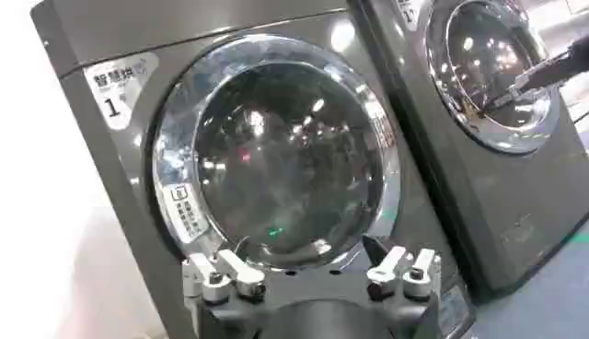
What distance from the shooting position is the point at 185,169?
0.564 meters

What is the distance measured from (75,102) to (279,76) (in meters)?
0.383

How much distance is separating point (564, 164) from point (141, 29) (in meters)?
1.323

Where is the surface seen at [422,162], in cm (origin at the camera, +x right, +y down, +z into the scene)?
(35.2, -3.0, 83.7)

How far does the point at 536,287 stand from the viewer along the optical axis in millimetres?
835

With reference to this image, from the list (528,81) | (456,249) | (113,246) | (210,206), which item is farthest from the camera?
(113,246)

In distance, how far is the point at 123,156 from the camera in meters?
0.534

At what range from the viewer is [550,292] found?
79.6 cm

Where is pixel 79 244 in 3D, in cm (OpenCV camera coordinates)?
(-78.9, 26.0, 110.1)

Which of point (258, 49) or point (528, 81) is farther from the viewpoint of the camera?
point (258, 49)

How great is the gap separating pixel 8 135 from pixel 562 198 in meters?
1.898

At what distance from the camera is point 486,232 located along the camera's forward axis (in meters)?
0.842

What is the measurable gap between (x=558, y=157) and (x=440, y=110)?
53.9cm

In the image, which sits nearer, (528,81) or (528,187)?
(528,81)

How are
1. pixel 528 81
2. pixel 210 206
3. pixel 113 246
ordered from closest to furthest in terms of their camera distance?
pixel 528 81 < pixel 210 206 < pixel 113 246

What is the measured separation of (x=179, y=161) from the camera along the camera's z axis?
21.97 inches

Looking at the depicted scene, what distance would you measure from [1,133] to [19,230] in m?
0.344

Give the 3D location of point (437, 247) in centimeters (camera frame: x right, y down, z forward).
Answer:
(36.7, 19.0, 78.0)

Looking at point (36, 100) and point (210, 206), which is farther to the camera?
point (36, 100)

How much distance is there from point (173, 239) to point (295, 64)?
0.427 metres

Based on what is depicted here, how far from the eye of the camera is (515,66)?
1054mm

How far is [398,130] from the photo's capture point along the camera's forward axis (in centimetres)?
81.3

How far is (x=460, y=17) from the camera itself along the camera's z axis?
38.06 inches
